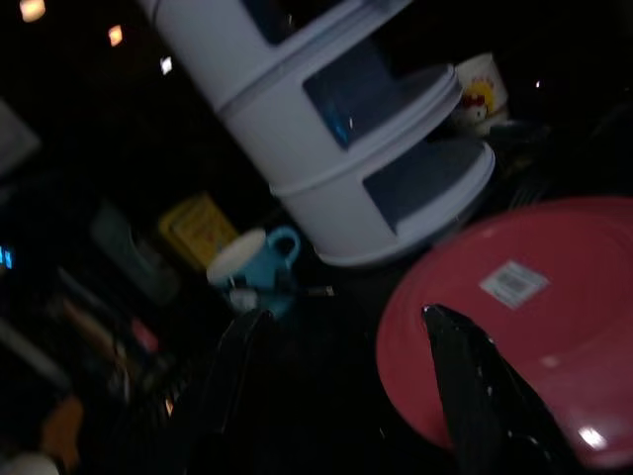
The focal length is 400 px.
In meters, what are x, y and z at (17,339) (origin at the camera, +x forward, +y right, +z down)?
(0.379, -0.288, 0.099)

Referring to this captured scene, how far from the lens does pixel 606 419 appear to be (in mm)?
183

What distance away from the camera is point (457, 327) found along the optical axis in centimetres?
9.0

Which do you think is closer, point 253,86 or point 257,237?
point 253,86

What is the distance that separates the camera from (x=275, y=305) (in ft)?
1.51

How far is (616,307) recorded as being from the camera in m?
0.22

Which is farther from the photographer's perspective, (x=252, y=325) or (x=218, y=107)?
(x=218, y=107)

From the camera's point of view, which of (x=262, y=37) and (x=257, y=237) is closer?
(x=262, y=37)

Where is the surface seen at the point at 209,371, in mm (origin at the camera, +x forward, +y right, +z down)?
(78, -22, 26)

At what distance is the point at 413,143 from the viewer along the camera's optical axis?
375 mm

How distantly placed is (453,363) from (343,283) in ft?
1.16

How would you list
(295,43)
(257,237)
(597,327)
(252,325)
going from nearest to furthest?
1. (252,325)
2. (597,327)
3. (295,43)
4. (257,237)

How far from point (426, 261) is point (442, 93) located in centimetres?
16.8

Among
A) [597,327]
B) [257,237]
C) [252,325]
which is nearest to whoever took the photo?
[252,325]

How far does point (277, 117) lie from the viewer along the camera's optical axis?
366 millimetres

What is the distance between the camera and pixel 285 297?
46.2 centimetres

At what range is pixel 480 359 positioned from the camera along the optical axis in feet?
0.26

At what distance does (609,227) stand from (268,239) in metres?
0.33

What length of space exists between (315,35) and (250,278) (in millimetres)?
254

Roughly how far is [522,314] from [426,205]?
0.658 ft

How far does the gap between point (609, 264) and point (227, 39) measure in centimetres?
33.0

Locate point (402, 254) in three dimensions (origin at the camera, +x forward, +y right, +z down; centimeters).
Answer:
(41.5, 8.5, 1.9)

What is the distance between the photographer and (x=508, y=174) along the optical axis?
0.42m
